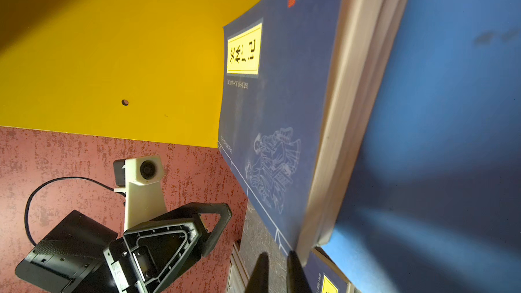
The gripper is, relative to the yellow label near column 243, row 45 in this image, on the right.
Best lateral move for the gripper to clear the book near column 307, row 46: left.
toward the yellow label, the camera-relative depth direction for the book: farther
